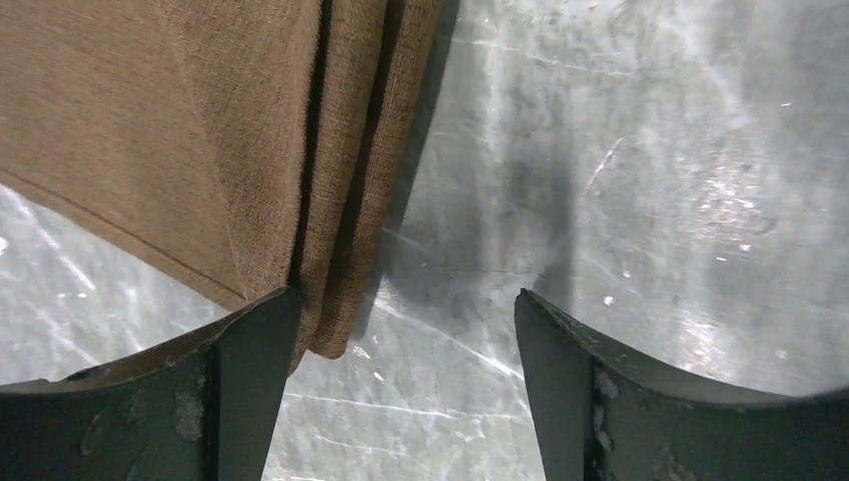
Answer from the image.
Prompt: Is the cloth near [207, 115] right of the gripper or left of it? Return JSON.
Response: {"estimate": "left"}

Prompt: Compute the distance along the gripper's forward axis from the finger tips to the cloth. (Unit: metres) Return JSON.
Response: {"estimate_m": 0.065}

